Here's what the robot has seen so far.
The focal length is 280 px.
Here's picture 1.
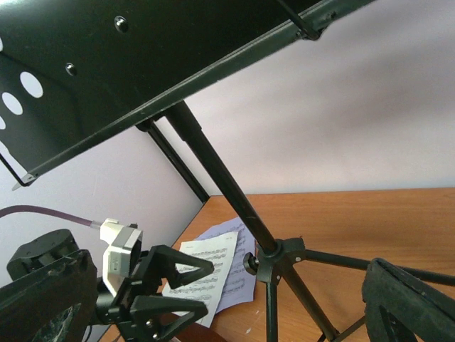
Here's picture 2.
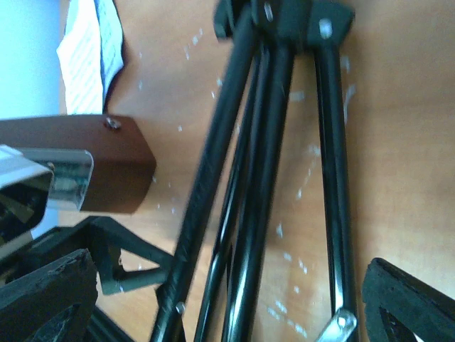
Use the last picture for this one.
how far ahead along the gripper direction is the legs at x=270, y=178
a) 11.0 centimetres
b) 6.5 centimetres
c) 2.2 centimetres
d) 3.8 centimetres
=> b) 6.5 centimetres
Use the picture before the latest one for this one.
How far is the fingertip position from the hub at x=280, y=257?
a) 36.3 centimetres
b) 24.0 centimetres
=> b) 24.0 centimetres
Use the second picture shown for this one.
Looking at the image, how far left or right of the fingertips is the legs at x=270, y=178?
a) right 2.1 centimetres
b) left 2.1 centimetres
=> a) right 2.1 centimetres
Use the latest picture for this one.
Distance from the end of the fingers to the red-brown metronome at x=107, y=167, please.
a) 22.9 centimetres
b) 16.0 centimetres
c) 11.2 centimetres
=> a) 22.9 centimetres
